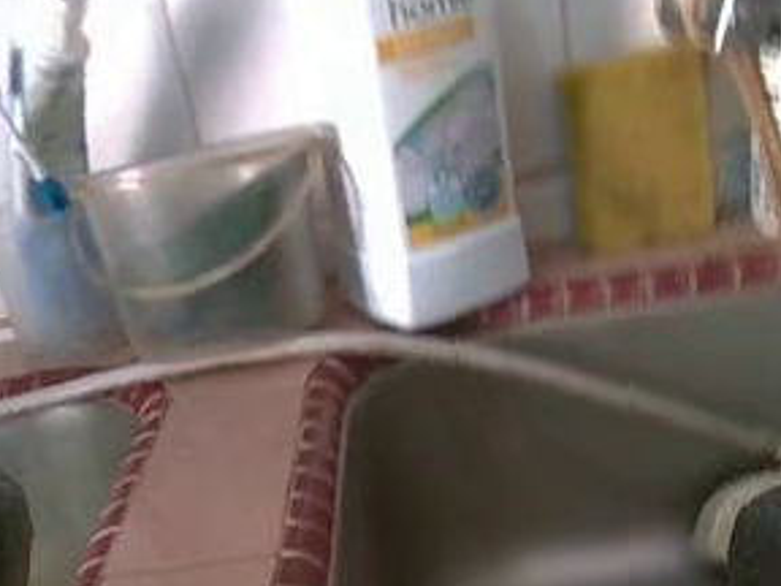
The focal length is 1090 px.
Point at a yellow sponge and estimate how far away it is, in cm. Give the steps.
Position in the image: (635, 109)
Edge pixels: (630, 58), (654, 238)
Span in the image = √((654 - 630)² + (238 - 58)²) = 182 px
True span ≈ 8.6 cm
Distance = focal length × true span / span in the image = 1090 × 8.6 / 182 = 51.5 cm
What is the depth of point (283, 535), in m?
0.370
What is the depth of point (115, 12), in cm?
54.7
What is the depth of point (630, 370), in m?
0.514
